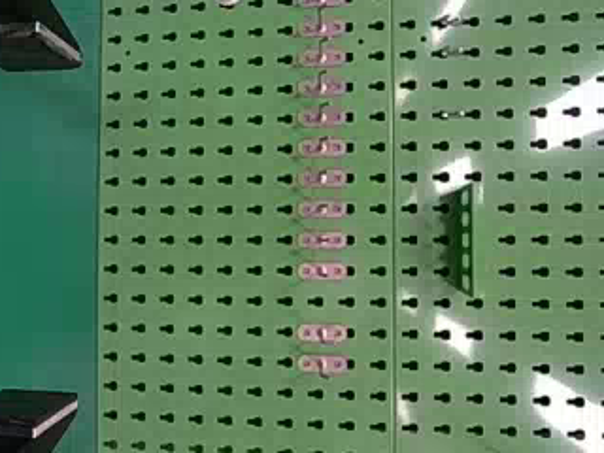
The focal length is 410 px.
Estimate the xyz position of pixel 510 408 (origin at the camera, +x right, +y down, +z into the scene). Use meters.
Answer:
(0.325, 0.285, 0.644)

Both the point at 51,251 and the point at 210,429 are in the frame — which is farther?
the point at 210,429

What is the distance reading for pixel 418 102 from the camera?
0.665 m

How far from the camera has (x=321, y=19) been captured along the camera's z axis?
2.158 feet

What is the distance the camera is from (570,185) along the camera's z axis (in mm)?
648

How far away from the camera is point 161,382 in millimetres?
675

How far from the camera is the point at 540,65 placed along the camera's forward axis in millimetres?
655

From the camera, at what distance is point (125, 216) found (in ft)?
2.252

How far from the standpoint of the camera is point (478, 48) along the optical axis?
0.663m

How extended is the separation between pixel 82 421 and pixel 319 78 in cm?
68.8

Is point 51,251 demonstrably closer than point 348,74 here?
Yes

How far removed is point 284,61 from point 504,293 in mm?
525

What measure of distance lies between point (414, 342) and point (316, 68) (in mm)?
472

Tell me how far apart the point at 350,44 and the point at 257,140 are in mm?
218

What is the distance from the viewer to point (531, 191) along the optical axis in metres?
0.651

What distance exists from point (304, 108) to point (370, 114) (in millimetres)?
108

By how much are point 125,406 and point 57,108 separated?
0.499 meters

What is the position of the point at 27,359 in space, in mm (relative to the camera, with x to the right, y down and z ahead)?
(-397, 192, 564)

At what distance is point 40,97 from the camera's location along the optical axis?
0.562 metres

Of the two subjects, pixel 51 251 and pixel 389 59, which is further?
pixel 389 59

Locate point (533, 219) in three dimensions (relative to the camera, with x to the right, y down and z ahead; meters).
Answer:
(0.360, -0.010, 0.650)
